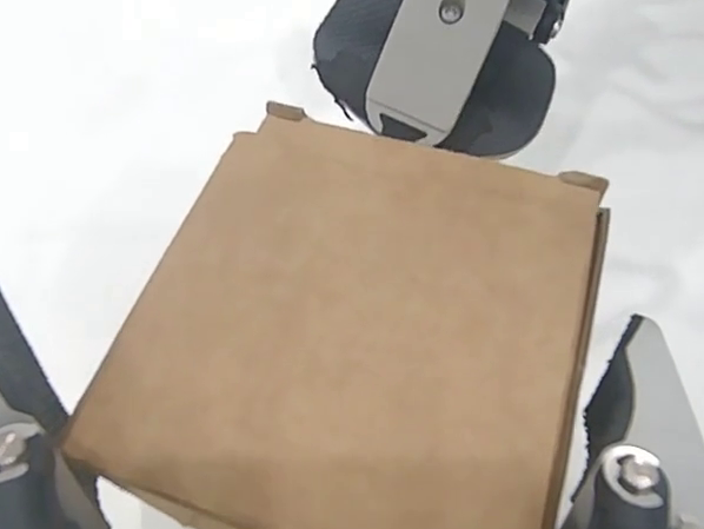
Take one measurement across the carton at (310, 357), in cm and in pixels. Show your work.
Actual span ≈ 8.0 cm
Edges: (127, 318), (573, 414)
Apparent span = √((573 - 127)² + (414 - 318)²) = 456 px
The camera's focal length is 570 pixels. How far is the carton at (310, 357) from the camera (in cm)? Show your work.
Distance = focal length · actual span / apparent span = 570 · 8.0 / 456 = 10.0 cm
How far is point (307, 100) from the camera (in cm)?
25.5
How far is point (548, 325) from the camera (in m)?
0.10
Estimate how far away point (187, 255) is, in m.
0.11
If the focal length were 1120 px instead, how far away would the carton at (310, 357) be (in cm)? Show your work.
Distance = focal length · actual span / apparent span = 1120 · 8.0 / 456 = 19.6 cm
